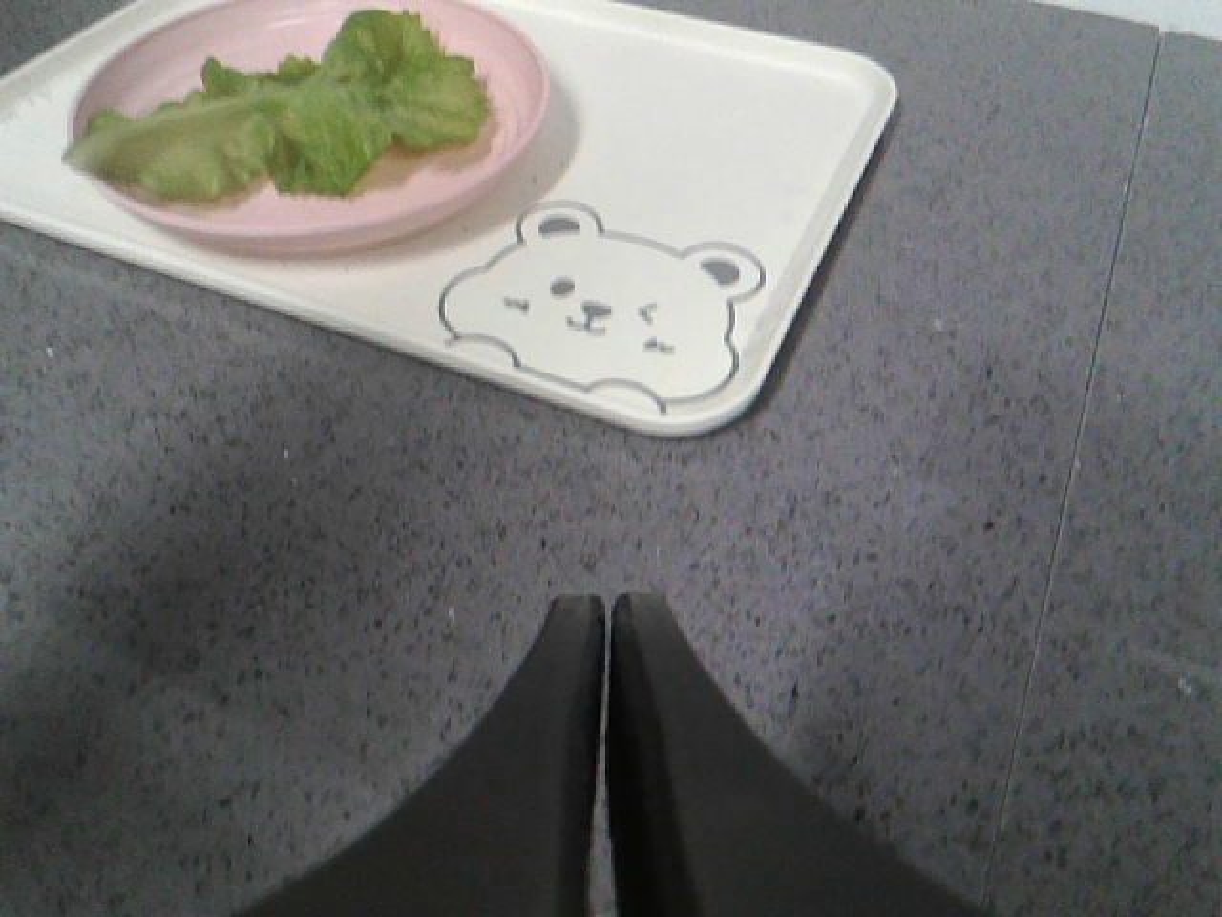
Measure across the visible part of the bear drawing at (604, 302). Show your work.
True size: about 10.5 cm
Edges: (472, 267), (730, 337)
Apparent size = sqrt((730 - 472)^2 + (337 - 267)^2) = 267 px
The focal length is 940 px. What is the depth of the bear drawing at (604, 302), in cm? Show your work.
Depth = focal length * true size / apparent size = 940 * 10.5 / 267 = 37.0 cm
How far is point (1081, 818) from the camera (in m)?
0.230
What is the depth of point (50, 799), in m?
0.233
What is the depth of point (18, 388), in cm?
32.6
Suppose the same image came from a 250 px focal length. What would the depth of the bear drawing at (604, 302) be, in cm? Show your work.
Depth = focal length * true size / apparent size = 250 * 10.5 / 267 = 9.8 cm
